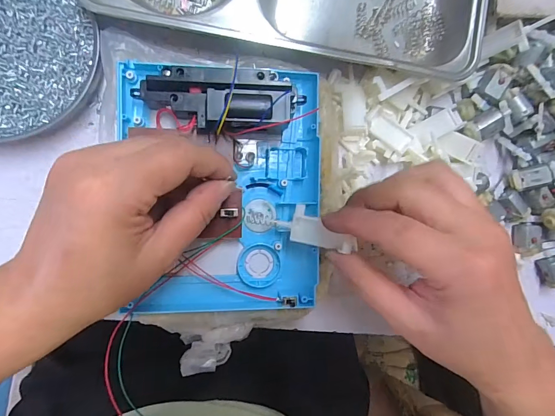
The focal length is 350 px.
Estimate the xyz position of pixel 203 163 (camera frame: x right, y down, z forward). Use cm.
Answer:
(-3.8, -2.3, 17.8)

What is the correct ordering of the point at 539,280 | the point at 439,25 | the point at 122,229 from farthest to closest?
the point at 539,280 > the point at 439,25 > the point at 122,229

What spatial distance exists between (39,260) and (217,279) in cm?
10.5

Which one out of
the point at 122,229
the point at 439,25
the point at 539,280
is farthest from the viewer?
the point at 539,280

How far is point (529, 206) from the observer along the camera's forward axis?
0.30 meters

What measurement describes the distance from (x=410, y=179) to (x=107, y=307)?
0.574ft

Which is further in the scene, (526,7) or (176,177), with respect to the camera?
(526,7)

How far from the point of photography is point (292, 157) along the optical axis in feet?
0.82

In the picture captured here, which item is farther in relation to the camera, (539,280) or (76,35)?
(539,280)

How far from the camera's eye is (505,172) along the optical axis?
0.31m

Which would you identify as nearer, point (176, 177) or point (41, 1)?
point (176, 177)

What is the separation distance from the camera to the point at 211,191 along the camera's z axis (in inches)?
7.63

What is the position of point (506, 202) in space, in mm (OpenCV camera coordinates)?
(194, -5, 295)

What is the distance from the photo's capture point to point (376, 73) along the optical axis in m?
0.28

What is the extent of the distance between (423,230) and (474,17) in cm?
18.9

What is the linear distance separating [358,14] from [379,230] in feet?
0.63

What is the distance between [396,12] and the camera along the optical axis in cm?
28.1

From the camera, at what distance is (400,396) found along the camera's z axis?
62.9cm

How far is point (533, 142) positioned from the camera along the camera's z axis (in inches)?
11.06

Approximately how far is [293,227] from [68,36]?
0.20m

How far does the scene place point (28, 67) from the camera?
24.0 cm

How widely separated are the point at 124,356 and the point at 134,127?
8.50 inches

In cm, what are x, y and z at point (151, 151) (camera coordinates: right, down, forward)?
(-6.1, -2.7, 16.7)
